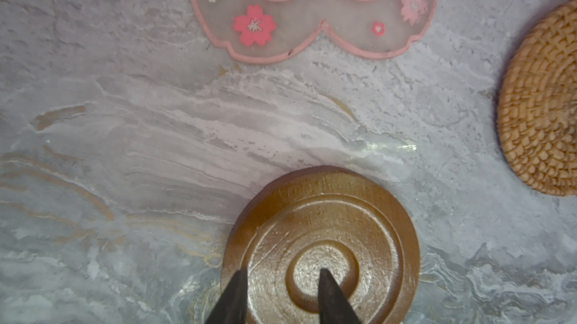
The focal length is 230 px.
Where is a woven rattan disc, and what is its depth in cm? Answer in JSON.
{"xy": [548, 58], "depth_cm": 12.4}
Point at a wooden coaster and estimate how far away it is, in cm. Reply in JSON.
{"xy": [323, 218], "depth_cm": 11.9}
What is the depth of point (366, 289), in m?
0.13
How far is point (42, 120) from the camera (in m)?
0.10
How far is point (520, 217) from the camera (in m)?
0.14
